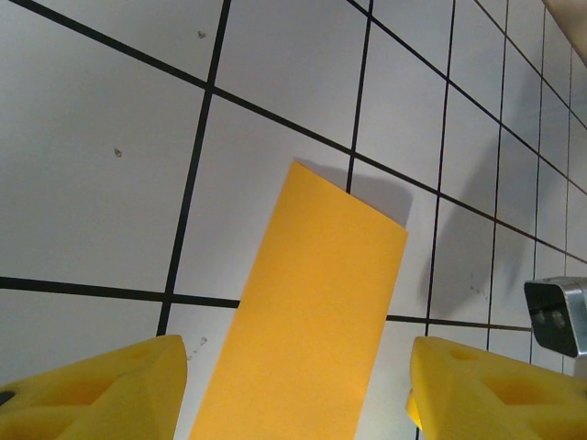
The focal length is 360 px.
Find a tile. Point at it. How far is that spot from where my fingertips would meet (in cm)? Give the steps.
Where the fingertips would meet: pixel (297, 354), depth ≈ 9.4 cm
Tile: pixel (88, 217), depth ≈ 14.1 cm
Forward = object depth - fingertip depth = 14.1 - 9.4 = 4.7 cm
Right of the fingertips ≈ -8.1 cm
Down from the fingertips ≈ -3.6 cm
Total distance = sqrt(forward^2 + right^2 + down^2) = sqrt(4.7^2 + (-8.1)^2 + (-3.6)^2) = 10.0 cm
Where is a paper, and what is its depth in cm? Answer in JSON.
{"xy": [292, 373], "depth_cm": 19.6}
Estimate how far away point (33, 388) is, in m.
0.066
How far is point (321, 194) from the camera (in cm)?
21.3
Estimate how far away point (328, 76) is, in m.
0.221
